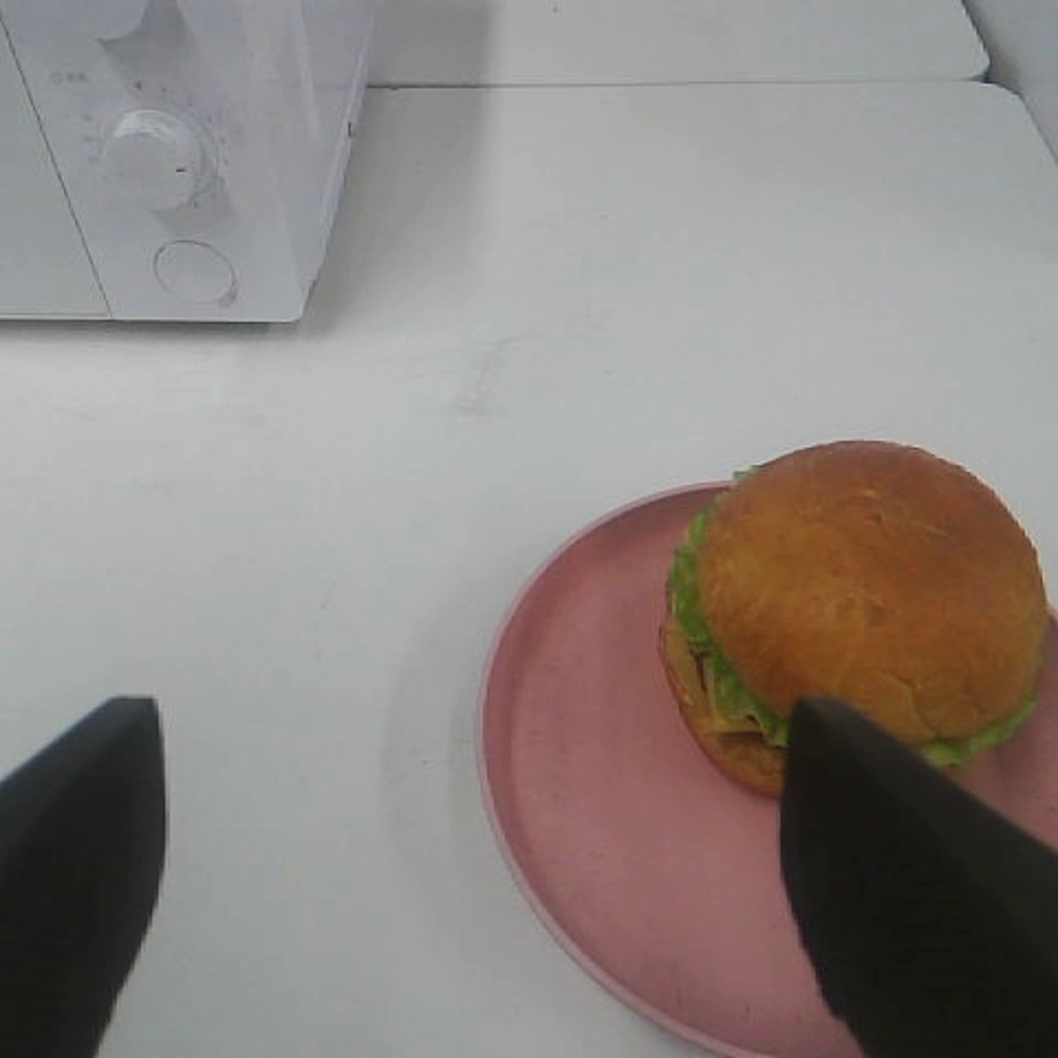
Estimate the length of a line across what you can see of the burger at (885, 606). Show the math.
True span ≈ 11.4 cm
Edge pixels: (662, 639), (1044, 584)
Apparent span = √((1044 − 662)² + (639 − 584)²) = 386 px
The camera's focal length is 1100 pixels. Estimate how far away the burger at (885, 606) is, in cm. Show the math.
Distance = focal length × true span / apparent span = 1100 × 11.4 / 386 = 32.5 cm
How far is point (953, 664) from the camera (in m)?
0.304
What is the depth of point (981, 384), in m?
0.505
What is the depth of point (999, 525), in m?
0.317
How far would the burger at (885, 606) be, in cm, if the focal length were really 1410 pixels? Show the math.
Distance = focal length × true span / apparent span = 1410 × 11.4 / 386 = 41.6 cm
